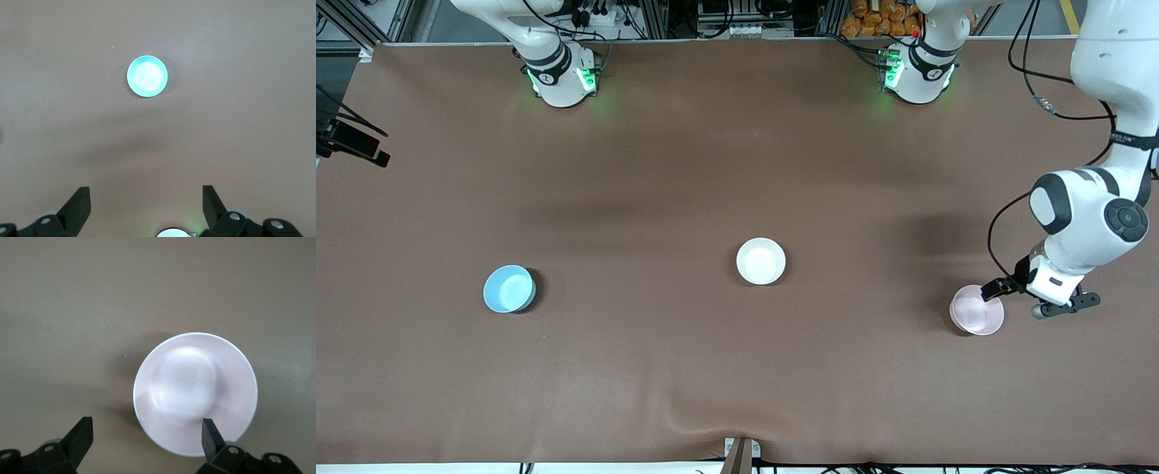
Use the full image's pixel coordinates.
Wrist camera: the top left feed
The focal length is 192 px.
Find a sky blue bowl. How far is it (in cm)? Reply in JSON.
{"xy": [146, 76], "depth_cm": 59.9}
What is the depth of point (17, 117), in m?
0.636
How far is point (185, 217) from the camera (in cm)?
71.0
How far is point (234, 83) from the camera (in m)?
0.606
